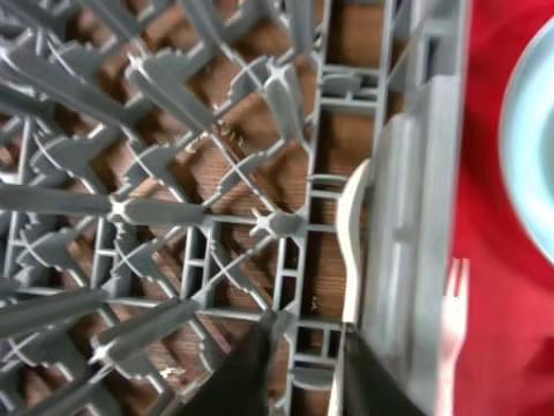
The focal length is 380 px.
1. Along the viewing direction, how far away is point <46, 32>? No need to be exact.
23 cm.
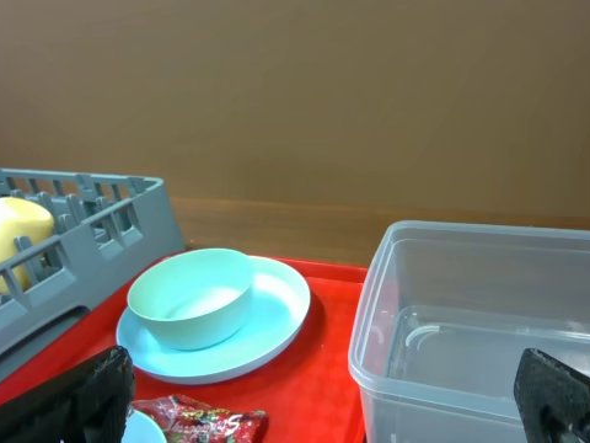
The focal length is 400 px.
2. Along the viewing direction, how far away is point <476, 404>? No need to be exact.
18 cm.
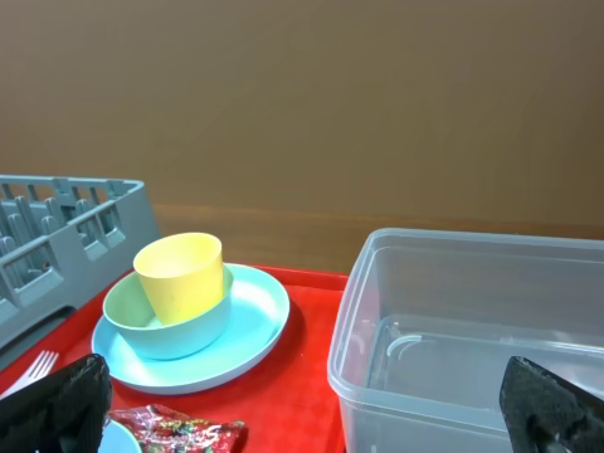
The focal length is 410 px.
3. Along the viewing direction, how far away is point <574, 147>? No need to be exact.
52 cm.
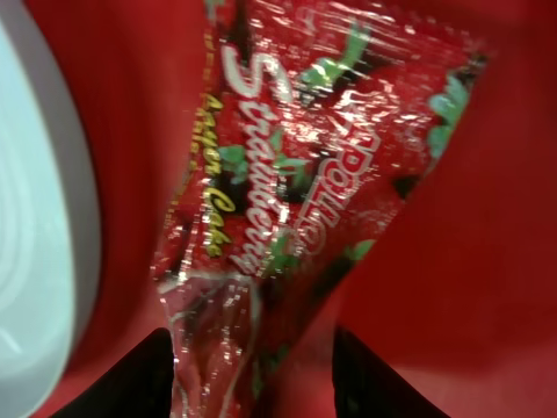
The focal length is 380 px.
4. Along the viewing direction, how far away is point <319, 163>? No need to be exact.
8 cm.
